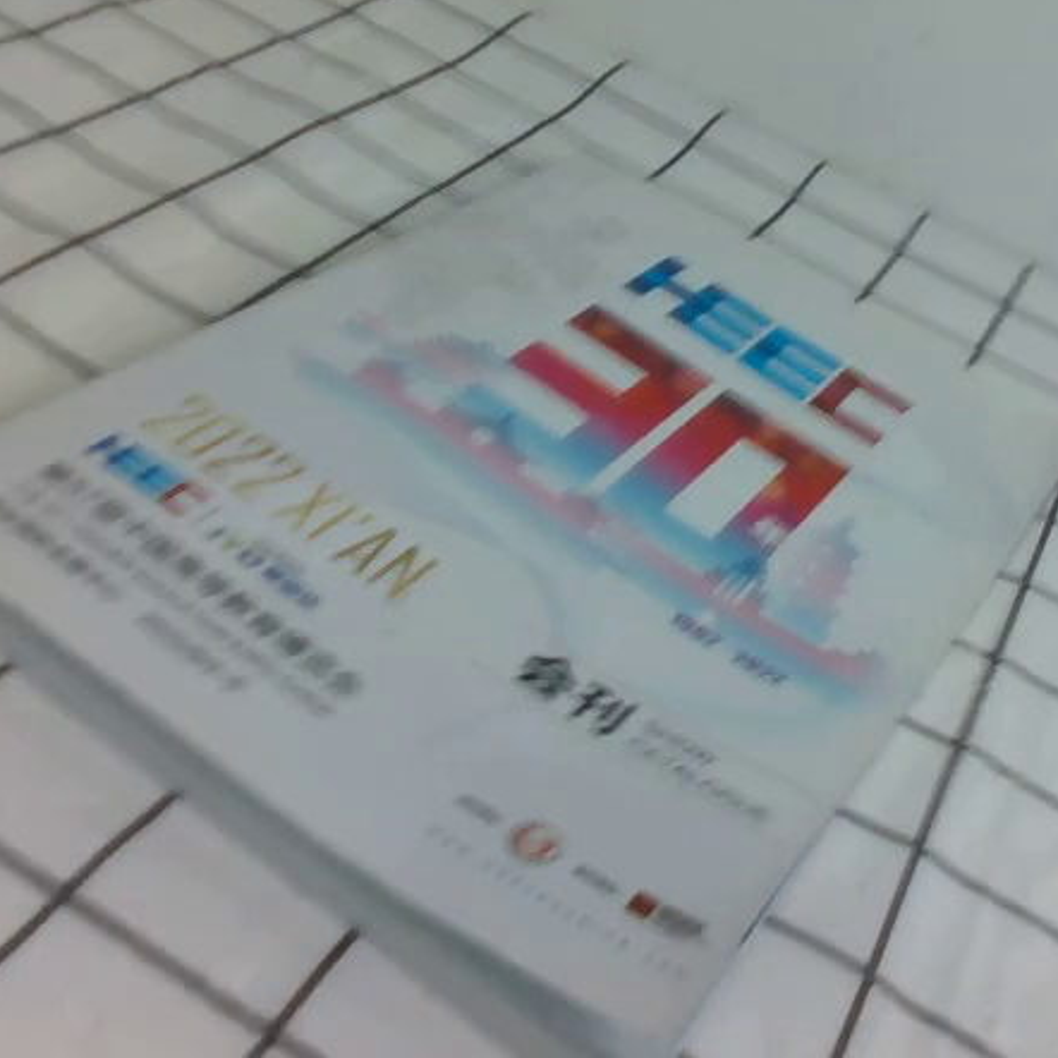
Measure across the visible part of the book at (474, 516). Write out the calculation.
Real span: about 21.2 cm
Endpoints: (205, 331), (855, 779)
Span in the image = sqrt((855 - 205)^2 + (779 - 331)^2) = 789 px
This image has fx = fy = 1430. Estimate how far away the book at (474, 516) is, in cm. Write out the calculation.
Distance from the camera = focal length * real span / span in the image = 1430 * 21.2 / 789 = 38.4 cm
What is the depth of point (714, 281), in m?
0.498
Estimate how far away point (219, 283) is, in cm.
43.5
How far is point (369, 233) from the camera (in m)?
0.480
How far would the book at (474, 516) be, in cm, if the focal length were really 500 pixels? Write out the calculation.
Distance from the camera = focal length * real span / span in the image = 500 * 21.2 / 789 = 13.4 cm
